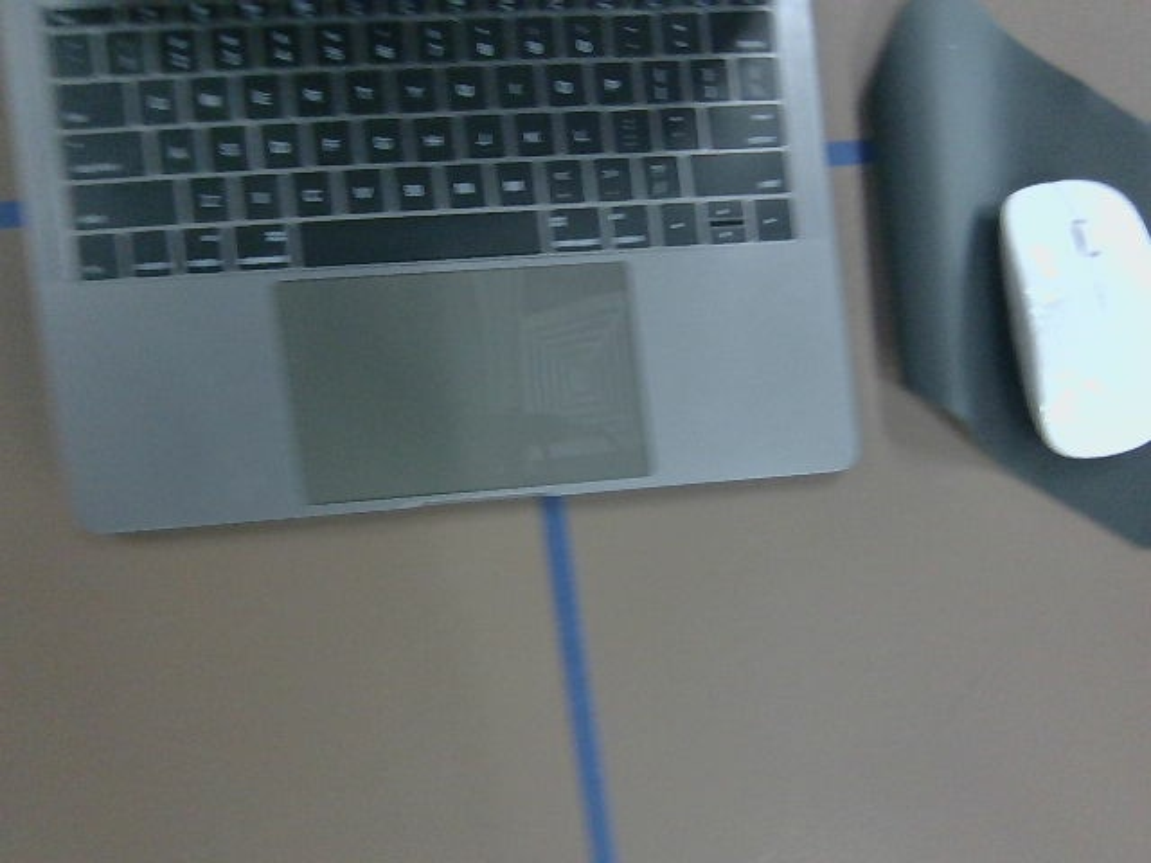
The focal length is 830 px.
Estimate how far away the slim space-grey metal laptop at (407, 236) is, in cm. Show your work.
Actual span ~ 31.1 cm
Edge pixels: (32, 268), (827, 202)
Span in the image = sqrt((827 - 32)**2 + (268 - 202)**2) = 798 px
Distance from the camera = focal length * actual span / span in the image = 830 * 31.1 / 798 = 32.3 cm
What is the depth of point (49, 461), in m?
0.319
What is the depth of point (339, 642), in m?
0.330
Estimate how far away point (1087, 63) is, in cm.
35.5
